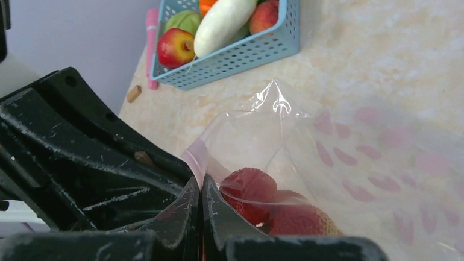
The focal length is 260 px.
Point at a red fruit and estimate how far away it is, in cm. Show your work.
Position in the image: (248, 184)
Edges: (231, 174), (269, 208)
Span in pixels = √((269 - 231)² + (208 - 174)²) = 51 px
Physical span ≈ 3.3 cm
Distance = focal length × physical span / span in pixels = 260 × 3.3 / 51 = 16.8 cm
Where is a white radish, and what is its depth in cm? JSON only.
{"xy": [228, 14], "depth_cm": 39.1}
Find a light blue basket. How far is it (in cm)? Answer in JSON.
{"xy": [269, 46], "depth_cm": 39.5}
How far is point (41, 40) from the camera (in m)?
0.63
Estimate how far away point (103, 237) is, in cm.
3.3
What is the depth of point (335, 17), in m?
0.39
